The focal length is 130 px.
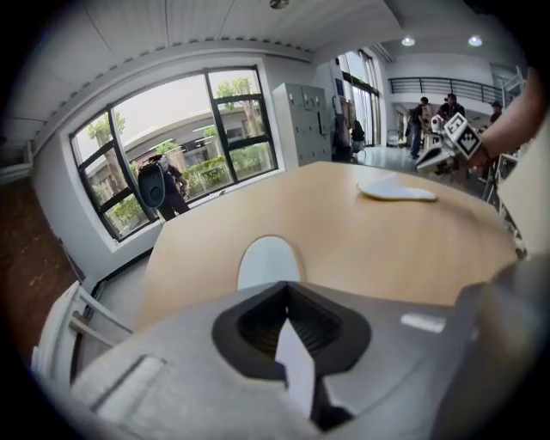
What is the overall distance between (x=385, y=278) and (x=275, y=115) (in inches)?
95.61

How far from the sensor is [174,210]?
1.240 meters

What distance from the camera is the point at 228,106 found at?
5.335 ft

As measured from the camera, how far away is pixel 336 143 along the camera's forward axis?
2478mm

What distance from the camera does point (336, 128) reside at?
231.3cm

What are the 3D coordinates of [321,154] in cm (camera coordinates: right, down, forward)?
(74.4, -113.0, 210.6)

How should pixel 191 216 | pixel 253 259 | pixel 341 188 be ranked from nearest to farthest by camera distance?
pixel 253 259
pixel 341 188
pixel 191 216

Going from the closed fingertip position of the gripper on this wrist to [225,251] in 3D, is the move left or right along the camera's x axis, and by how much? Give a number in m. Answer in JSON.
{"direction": "left", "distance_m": 0.123}

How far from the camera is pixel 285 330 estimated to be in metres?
0.130

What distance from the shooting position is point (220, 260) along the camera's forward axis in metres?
0.235

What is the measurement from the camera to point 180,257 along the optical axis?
10.33 inches

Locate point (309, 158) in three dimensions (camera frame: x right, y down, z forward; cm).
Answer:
(49.6, -98.6, 201.2)

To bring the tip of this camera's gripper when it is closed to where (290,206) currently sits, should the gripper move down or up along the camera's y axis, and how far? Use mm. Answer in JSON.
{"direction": "up", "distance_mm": 85}

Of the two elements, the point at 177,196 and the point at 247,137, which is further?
the point at 247,137

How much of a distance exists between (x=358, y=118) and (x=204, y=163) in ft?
15.750

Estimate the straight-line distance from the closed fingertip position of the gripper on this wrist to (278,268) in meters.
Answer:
0.086

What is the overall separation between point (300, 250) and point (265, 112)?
2.577 metres

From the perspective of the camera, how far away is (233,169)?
6.781ft

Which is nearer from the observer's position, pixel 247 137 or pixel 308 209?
pixel 308 209

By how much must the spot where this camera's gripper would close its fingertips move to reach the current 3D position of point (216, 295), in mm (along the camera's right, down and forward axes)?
(-108, 68, 62)

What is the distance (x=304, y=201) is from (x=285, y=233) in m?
0.143

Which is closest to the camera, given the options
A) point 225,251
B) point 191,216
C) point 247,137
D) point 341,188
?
point 225,251

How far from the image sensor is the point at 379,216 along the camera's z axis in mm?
249

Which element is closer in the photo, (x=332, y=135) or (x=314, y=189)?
(x=314, y=189)

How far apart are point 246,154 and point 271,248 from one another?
2.347 meters

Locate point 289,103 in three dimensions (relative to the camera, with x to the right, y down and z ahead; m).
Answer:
(0.129, -1.613, 1.469)

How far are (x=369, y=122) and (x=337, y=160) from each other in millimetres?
3114
